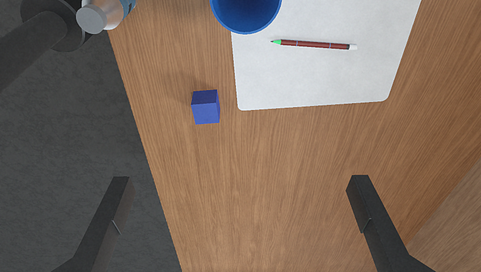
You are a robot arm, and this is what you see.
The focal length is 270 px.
Q1. Which way is the pen at [316, 44] from the fingertips, left or right, and how far?
a) 5 in left
b) 5 in right
A1. b) 5 in right

Q2. Say how far the tool tip is from the bottle at [103, 14].
a) 2 in
b) 3 in
c) 12 in
d) 6 in
A2. c) 12 in

Q3. right shift needed to reach the point at [19, 52]?
a) No
b) Yes
A3. a) No

Q4. Do we move right or left to line up with the cube at [206, 106]?
a) right
b) left
A4. b) left

Q5. Sideways move to line up with the point at [303, 25], please.
a) 4 in right
b) 4 in left
A5. a) 4 in right

Q6. How far ahead of the fingertips is the pen at [316, 44], measured along the gripper's pointing direction?
a) 14 in
b) 10 in
A6. a) 14 in

